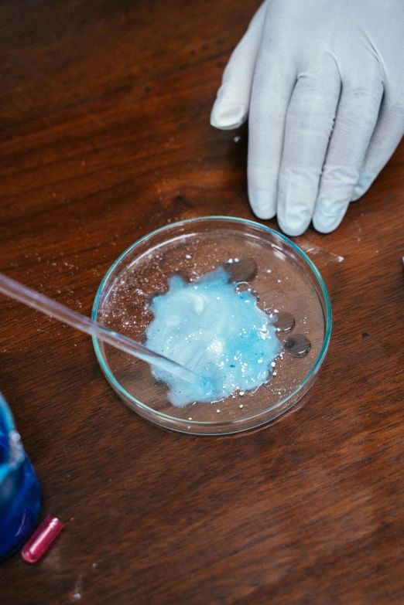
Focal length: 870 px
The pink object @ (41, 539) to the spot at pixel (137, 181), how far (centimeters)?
17.6
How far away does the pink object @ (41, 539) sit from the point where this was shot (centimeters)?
30.6
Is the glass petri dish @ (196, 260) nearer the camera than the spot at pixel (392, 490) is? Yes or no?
No.
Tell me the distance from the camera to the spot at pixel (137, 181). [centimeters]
40.9
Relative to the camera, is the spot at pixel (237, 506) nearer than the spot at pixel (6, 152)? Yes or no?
Yes.
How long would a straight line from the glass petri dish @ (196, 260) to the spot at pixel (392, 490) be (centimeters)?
13.1
